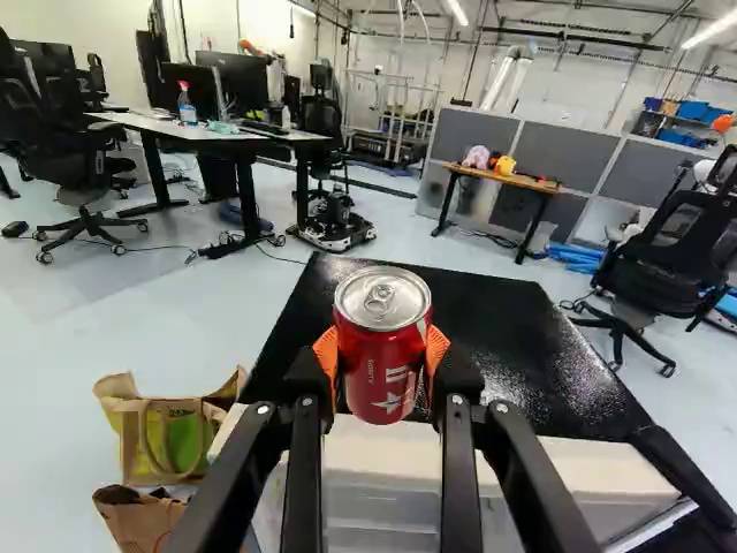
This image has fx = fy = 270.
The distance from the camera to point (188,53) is 18 ft.
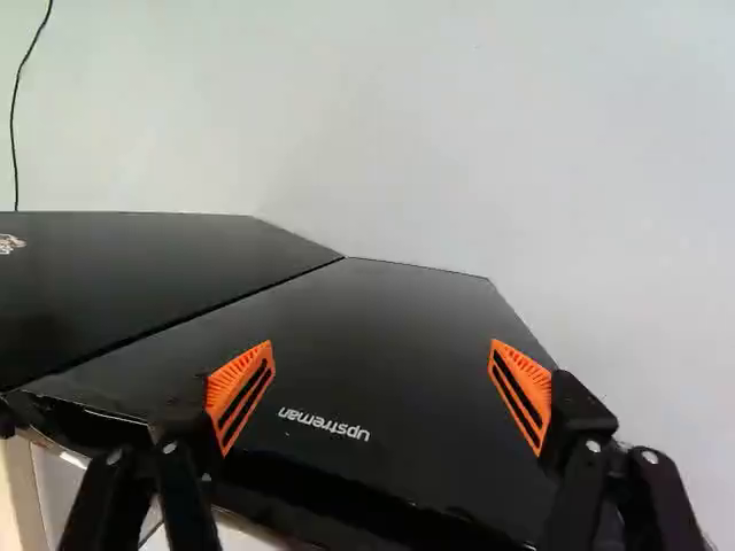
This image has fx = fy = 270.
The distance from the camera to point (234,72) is 3 ft.
